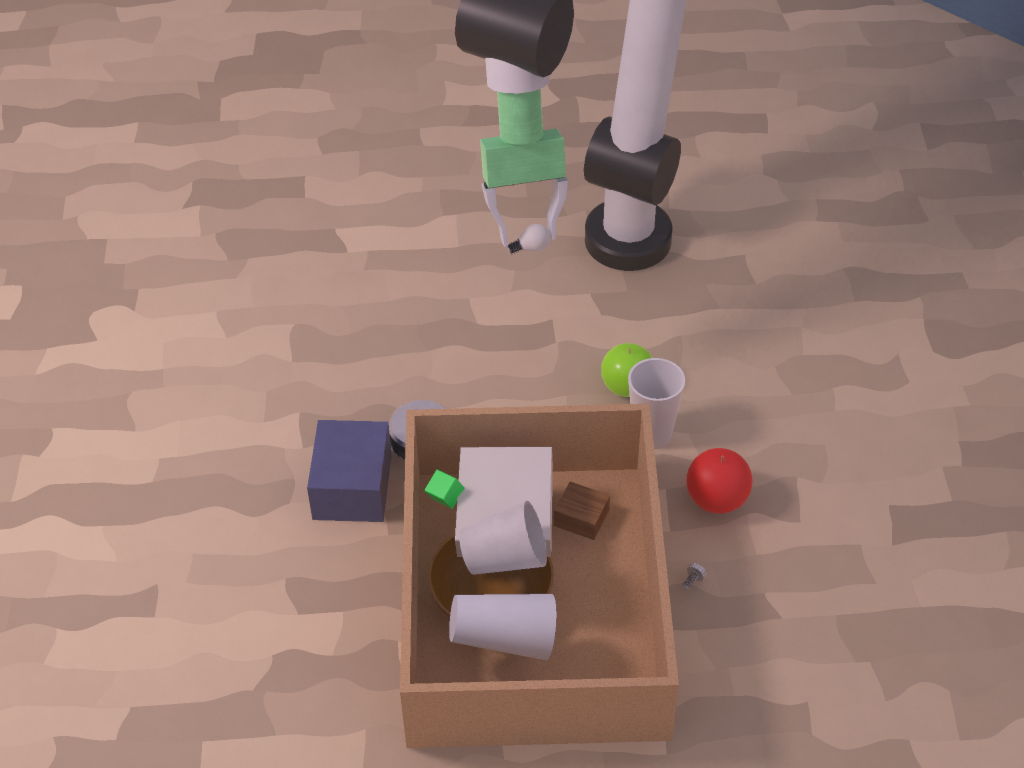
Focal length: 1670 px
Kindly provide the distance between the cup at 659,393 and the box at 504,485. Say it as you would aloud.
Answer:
Twenty-seven centimetres
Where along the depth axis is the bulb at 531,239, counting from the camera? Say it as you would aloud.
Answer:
Two hundred three centimetres
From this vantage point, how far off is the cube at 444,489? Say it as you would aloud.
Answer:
One hundred ninety-nine centimetres
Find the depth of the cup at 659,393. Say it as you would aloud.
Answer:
Two hundred sixteen centimetres
